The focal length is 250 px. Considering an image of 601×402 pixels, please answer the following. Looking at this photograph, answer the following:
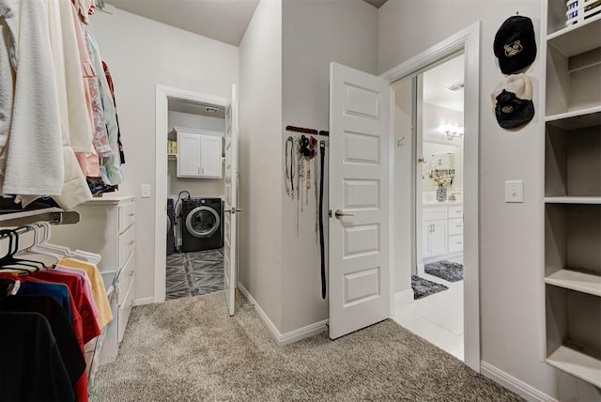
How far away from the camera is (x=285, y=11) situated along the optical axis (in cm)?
179

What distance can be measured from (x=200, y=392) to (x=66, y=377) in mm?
976

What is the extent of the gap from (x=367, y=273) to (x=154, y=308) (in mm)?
1965

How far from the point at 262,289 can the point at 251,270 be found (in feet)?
1.26

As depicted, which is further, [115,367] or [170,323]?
[170,323]

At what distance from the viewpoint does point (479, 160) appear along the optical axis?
4.96 ft

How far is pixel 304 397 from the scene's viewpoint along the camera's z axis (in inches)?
52.4

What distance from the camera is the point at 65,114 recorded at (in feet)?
2.43

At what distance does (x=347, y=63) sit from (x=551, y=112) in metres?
1.45

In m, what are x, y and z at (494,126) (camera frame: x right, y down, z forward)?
(1.12, -0.43, 1.45)

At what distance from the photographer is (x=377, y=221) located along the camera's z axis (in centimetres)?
208

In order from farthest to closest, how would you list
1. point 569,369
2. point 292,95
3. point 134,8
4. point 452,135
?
point 452,135 > point 134,8 > point 292,95 > point 569,369

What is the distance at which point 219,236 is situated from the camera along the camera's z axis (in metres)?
4.83

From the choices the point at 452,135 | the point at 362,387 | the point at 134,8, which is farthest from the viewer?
the point at 452,135

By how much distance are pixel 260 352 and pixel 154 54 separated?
2868 millimetres

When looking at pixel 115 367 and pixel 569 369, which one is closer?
pixel 569 369

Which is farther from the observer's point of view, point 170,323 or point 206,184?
point 206,184

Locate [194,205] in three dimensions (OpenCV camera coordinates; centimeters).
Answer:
(-191, 8, 457)

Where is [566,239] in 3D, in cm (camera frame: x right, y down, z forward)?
(125, 18, 118)

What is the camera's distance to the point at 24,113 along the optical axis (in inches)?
23.9

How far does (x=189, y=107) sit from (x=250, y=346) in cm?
427

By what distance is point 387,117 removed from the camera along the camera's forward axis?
2127 mm

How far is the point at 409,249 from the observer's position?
2543 mm
